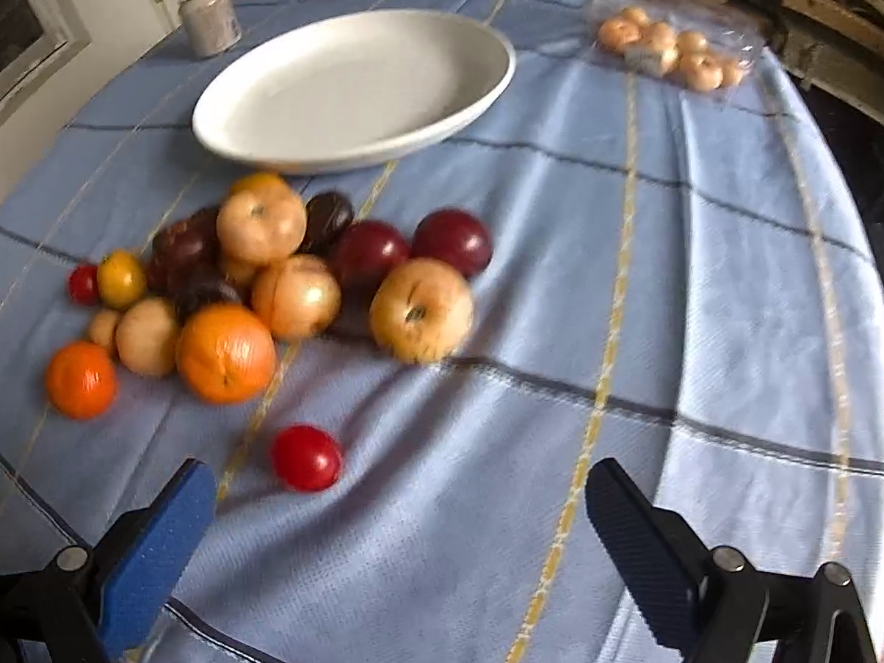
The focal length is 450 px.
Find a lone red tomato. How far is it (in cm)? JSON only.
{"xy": [306, 457], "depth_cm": 17.7}
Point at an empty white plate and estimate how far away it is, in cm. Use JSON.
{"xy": [354, 89], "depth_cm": 33.3}
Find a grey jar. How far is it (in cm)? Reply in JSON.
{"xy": [208, 20], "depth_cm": 40.2}
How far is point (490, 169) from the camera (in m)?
0.271
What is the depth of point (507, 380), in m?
0.202
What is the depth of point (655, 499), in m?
0.164
